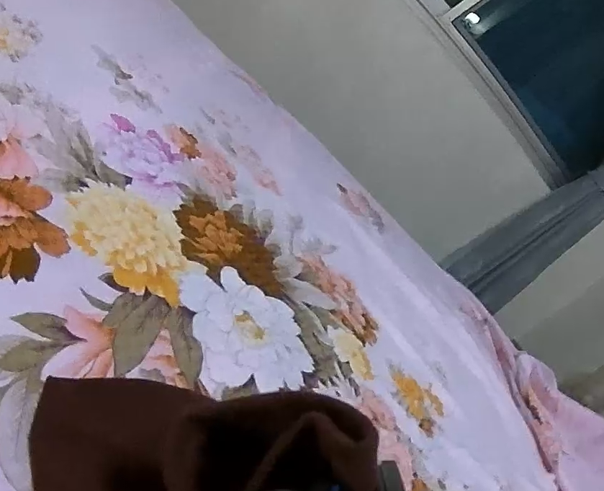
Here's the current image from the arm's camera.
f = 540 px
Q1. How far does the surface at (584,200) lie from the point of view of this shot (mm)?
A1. I'd estimate 1727 mm.

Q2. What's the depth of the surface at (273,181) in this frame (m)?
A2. About 0.688 m from the camera.

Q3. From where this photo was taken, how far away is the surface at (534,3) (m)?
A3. Approximately 1.599 m.

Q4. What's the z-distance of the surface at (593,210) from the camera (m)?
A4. The surface at (593,210) sits about 1.736 m away.

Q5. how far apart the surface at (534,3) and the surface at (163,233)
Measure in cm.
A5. I get 171.0 cm.

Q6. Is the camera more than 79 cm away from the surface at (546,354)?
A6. Yes.

